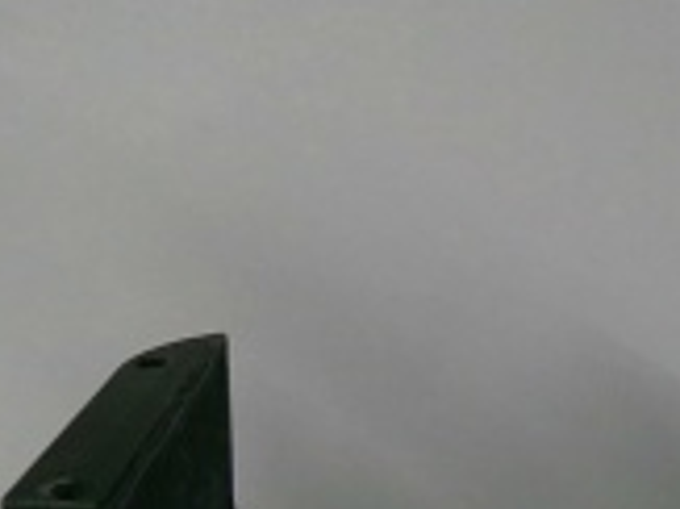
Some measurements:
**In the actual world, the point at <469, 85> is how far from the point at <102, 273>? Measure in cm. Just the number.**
7.5

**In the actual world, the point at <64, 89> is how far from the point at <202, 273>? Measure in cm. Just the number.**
4.9

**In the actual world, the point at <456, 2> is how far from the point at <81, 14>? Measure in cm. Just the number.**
7.3

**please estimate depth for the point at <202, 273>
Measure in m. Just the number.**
0.152

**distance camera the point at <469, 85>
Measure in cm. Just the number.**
17.2

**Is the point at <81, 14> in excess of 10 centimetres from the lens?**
yes

